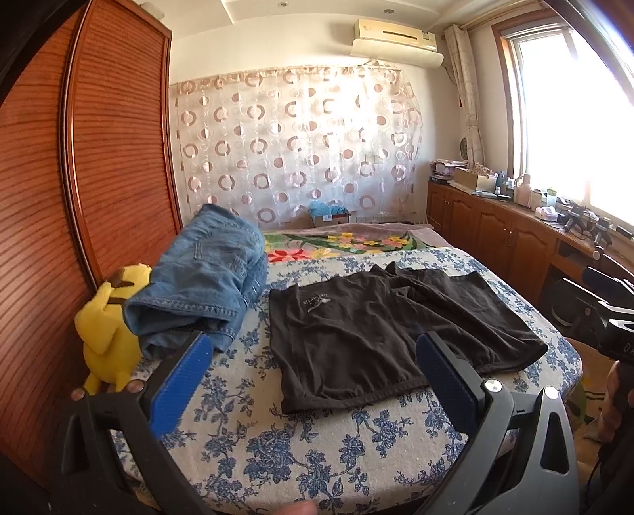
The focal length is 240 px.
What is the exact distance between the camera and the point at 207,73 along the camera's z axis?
1538mm

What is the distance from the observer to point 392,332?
309mm

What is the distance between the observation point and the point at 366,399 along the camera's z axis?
0.226 m

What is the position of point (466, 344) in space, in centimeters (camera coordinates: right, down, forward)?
(20.4, 11.0, 27.0)

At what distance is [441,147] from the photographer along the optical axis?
2.001 meters

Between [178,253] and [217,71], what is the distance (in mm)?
2178

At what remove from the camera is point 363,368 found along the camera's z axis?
26.4 cm

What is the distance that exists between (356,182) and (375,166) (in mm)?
230

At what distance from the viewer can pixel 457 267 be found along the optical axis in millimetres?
483

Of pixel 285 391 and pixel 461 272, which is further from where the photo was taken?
pixel 461 272

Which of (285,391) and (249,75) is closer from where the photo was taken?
(285,391)

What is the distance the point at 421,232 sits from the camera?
4.873 ft

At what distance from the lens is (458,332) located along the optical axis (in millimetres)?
287

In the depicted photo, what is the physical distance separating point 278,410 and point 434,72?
279.9 cm

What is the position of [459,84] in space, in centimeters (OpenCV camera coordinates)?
(133.6, -166.2, 150.5)

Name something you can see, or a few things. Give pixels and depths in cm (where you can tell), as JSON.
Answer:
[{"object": "wooden slatted wardrobe", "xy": [79, 178]}, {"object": "yellow plush toy", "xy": [109, 329]}, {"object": "blue-flowered bedspread", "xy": [309, 448], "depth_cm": 18.5}]

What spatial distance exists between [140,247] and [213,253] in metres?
0.760

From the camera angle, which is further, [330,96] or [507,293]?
[330,96]
